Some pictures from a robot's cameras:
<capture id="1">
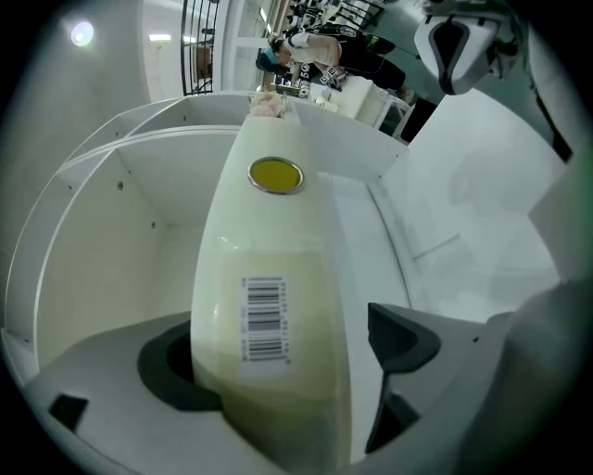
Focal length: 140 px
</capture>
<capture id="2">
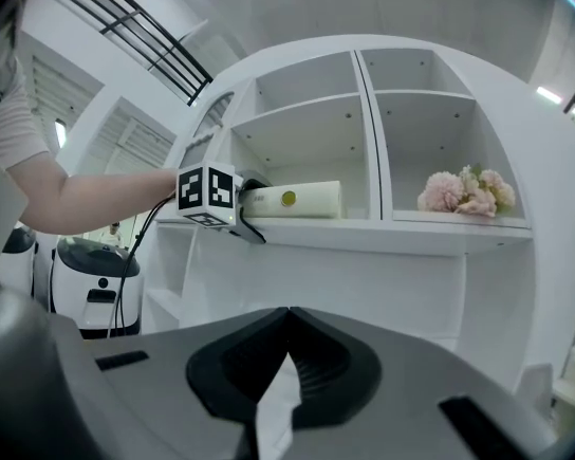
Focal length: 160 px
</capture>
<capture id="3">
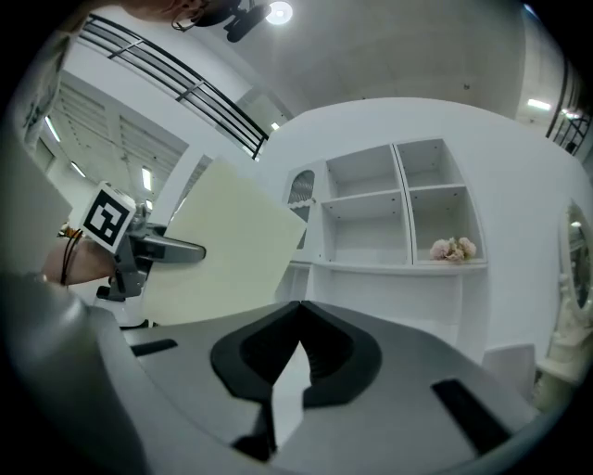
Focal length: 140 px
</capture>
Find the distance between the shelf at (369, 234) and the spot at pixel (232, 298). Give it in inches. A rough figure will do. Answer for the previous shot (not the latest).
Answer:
18 inches
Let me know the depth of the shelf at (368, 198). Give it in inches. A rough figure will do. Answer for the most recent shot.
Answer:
23 inches
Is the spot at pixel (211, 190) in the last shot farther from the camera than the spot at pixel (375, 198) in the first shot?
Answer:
no
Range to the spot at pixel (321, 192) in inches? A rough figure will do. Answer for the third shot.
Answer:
29 inches
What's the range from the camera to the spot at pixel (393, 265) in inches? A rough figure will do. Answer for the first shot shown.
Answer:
17 inches
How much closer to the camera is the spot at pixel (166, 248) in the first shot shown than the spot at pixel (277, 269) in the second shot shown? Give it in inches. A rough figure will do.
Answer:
9 inches
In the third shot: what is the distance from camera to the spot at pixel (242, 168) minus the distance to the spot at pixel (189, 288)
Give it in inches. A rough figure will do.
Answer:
70 inches
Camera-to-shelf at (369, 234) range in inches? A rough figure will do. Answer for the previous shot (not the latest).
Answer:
10 inches
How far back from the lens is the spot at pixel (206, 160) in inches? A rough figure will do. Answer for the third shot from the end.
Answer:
7 inches
